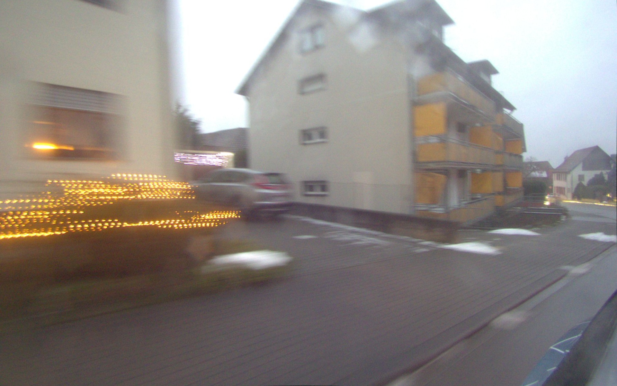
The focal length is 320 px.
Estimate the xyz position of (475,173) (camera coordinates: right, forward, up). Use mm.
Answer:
(11102, 20757, 963)

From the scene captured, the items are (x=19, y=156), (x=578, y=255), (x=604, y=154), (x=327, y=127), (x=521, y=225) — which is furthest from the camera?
(x=604, y=154)

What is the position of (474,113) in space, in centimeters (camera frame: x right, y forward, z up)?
(929, 1743, 398)

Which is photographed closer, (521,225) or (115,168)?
(115,168)

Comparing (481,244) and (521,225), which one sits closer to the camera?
(481,244)

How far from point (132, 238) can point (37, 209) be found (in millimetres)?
977

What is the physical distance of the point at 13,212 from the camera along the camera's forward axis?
131 inches

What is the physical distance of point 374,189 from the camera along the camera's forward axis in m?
15.3

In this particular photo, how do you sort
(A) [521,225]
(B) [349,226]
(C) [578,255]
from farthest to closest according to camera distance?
(A) [521,225], (B) [349,226], (C) [578,255]

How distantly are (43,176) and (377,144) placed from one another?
41.3 feet

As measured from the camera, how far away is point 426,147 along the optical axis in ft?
45.4

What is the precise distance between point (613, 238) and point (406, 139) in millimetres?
7563

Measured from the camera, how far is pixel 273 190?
1013 centimetres

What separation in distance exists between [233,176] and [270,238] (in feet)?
13.4

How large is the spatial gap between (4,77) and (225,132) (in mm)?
41799

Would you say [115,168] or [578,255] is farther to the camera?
[578,255]

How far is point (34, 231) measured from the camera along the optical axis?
3.28 m

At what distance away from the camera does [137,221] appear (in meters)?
3.86

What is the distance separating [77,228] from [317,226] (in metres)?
6.95

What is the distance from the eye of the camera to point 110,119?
619cm

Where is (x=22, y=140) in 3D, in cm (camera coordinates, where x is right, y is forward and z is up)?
(-463, 525, 78)

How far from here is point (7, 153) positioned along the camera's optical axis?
5128 mm

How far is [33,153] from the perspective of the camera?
17.5 ft
